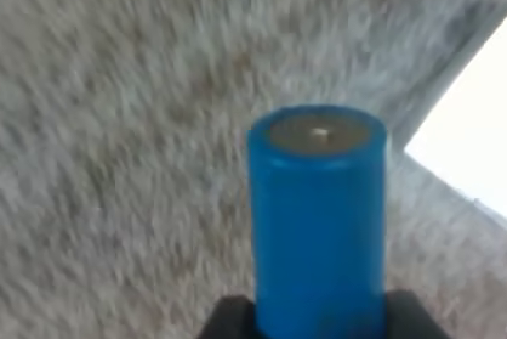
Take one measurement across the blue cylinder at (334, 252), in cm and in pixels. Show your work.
True span ≈ 1.4 cm
Edge pixels: (253, 251), (383, 253)
Apparent span = √((383 - 253)² + (253 - 251)²) = 130 px
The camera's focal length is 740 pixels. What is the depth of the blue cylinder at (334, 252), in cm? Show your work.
Distance from the camera = focal length · true span / apparent span = 740 · 1.4 / 130 = 8.0 cm
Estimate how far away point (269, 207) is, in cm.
7.8
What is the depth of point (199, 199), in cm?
19.0
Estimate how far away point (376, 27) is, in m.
0.180
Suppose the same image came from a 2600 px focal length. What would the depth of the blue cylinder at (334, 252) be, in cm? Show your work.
Distance from the camera = focal length · true span / apparent span = 2600 · 1.4 / 130 = 28.0 cm
